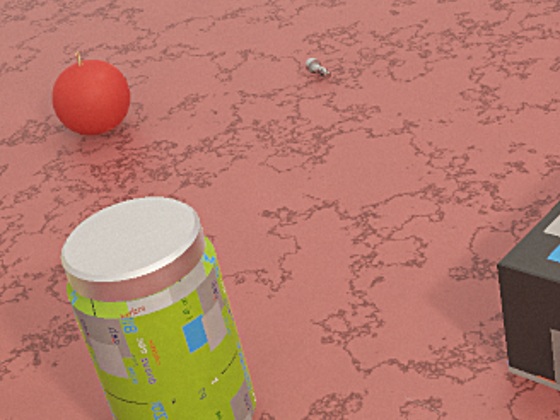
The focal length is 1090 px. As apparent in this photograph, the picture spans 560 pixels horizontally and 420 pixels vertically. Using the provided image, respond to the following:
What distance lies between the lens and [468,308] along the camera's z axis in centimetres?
58.5

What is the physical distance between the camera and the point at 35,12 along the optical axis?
111.8cm

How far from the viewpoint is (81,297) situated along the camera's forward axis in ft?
1.59

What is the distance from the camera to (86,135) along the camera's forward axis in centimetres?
85.3

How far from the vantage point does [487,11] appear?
2.940 ft

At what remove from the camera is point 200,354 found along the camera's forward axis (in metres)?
0.49

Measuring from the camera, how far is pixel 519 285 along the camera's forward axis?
1.642ft
